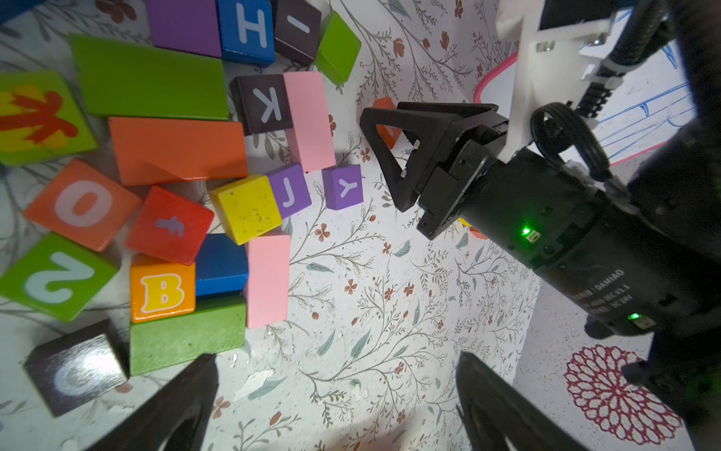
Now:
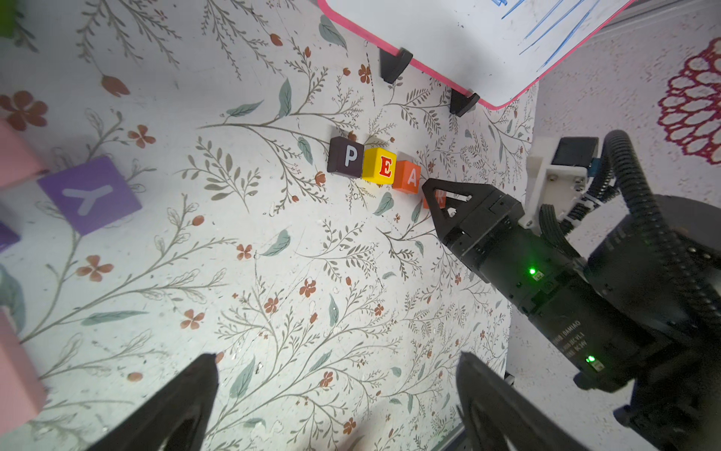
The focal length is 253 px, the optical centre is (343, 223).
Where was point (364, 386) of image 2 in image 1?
[417, 385]
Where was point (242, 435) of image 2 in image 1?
[347, 390]
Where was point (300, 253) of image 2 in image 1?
[413, 259]
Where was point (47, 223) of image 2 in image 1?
[314, 195]
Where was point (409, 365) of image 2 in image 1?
[446, 381]
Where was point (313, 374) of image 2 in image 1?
[394, 360]
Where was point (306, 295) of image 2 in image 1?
[407, 294]
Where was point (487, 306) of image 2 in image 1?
[503, 352]
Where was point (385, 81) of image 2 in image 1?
hidden
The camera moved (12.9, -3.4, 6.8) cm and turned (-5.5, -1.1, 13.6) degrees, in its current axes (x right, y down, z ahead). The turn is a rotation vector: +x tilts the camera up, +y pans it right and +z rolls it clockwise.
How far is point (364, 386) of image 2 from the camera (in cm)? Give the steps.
In image 1: (417, 385)
Lens distortion: small, but non-square pixels can throw off triangulation
Depth by eye ≈ 29.9 cm
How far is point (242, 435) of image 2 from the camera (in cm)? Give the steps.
In image 1: (347, 390)
Lens distortion: small, but non-square pixels can throw off triangulation
Depth by eye ≈ 21.0 cm
